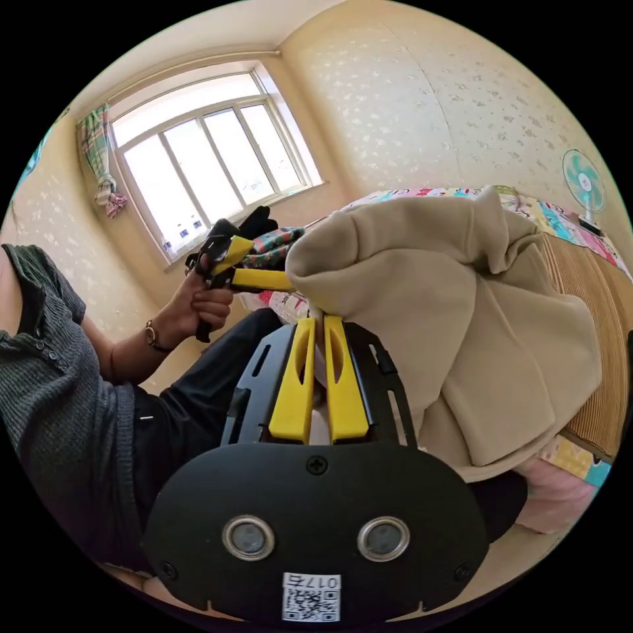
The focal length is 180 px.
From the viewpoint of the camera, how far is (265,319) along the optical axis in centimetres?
57.9

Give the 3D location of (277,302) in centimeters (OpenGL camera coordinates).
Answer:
(-14.0, 6.7, -63.2)

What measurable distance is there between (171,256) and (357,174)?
2268 mm

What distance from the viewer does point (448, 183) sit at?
3.724 ft

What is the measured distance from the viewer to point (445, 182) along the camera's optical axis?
1.147 metres

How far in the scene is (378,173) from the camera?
1608 mm

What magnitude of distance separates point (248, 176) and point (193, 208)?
72.1 centimetres

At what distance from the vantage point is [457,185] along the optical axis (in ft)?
3.535

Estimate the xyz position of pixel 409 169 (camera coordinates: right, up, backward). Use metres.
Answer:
(0.909, 1.511, -1.332)

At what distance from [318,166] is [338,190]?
407mm

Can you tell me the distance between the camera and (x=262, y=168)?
1681 mm

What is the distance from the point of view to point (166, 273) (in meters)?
1.397

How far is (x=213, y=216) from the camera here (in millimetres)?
1591

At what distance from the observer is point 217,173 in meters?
1.429

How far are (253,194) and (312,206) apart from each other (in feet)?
2.336

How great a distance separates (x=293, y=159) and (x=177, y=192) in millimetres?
1456

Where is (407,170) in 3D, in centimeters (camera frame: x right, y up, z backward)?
(89.7, 151.8, -135.3)

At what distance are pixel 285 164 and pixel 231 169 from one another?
69.6 centimetres
